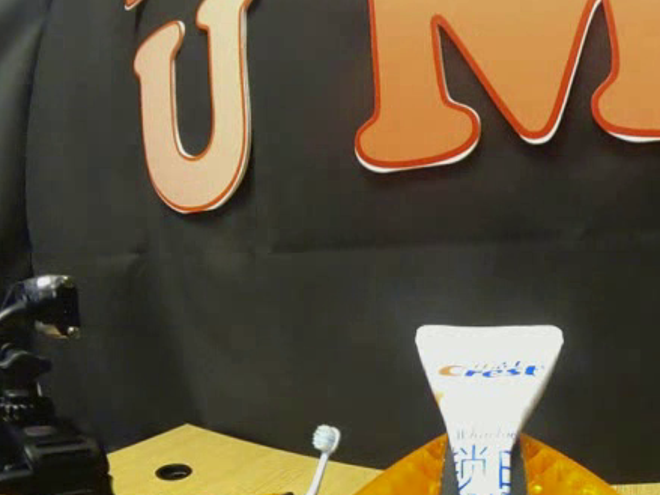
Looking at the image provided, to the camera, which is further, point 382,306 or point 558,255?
point 382,306

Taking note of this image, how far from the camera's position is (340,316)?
48.0 cm

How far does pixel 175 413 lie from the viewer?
0.743 metres

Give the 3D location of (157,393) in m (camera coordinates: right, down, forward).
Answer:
(-0.307, 0.269, 0.744)

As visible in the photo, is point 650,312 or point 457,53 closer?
point 650,312

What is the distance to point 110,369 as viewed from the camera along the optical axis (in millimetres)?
754

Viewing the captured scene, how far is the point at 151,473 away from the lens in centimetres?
56.7

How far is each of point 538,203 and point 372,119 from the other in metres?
0.167

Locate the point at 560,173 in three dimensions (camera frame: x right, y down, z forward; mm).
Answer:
(164, -61, 317)

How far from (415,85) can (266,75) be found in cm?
18.5

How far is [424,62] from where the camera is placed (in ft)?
1.197

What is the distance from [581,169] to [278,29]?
34.9cm

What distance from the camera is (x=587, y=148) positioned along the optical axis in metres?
0.300

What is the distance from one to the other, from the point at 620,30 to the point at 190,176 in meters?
0.506

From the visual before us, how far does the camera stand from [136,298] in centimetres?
73.5

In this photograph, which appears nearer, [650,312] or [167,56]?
[650,312]

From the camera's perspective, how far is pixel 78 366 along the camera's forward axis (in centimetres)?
76.8
